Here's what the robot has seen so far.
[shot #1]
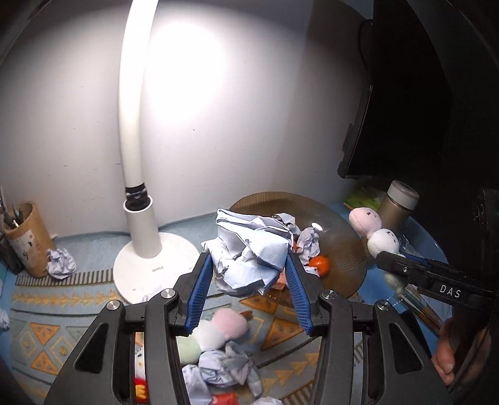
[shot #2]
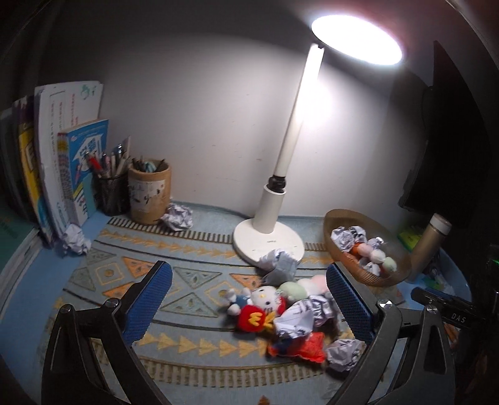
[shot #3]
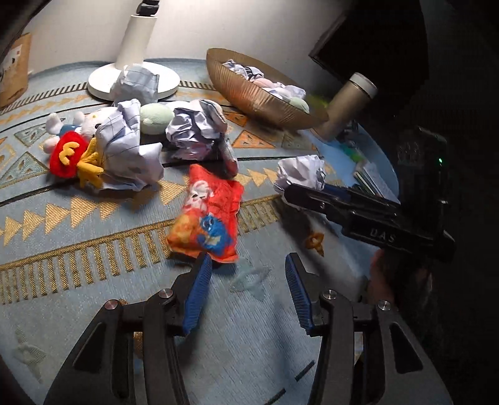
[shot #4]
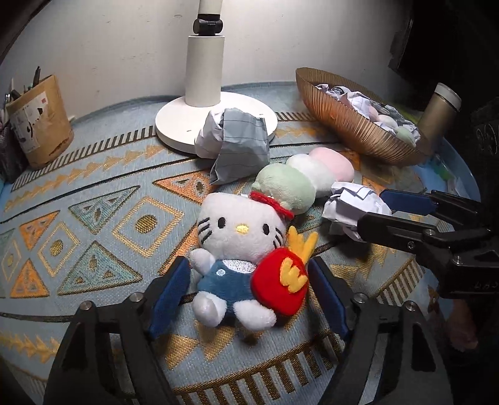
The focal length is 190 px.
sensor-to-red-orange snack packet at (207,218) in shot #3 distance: 13 cm
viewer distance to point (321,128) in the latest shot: 27 cm
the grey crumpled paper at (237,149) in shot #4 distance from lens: 14 cm
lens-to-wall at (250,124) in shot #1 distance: 32 cm
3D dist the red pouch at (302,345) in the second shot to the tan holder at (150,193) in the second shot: 37 cm
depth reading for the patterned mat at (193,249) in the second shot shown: 36 cm
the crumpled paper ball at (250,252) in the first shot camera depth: 11 cm
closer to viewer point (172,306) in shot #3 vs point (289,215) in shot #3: point (172,306) in shot #3
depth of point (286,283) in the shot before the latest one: 16 cm
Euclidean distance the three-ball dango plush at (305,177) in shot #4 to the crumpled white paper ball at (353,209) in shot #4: 5 cm
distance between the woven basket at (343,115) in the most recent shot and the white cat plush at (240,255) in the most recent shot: 19 cm
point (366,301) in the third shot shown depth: 20 cm
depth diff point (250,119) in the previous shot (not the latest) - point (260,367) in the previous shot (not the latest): 20 cm
